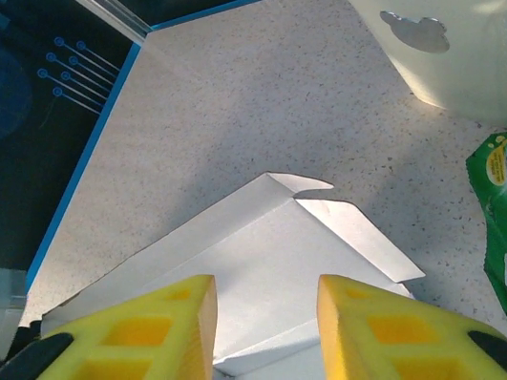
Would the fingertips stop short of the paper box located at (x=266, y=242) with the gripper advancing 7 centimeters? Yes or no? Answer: yes
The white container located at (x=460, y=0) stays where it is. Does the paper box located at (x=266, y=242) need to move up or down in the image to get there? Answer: up
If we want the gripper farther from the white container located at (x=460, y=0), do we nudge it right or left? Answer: left
